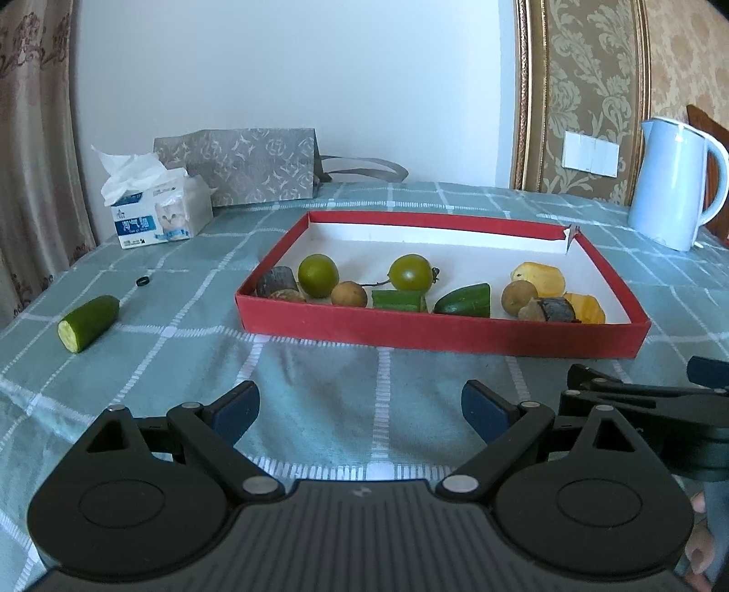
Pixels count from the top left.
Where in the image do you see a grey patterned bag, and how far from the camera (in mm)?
(245, 166), 503 mm

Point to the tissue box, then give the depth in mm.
(157, 211), 394 mm

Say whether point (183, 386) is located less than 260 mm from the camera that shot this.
yes

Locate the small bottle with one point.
I can't find the small bottle in this picture.

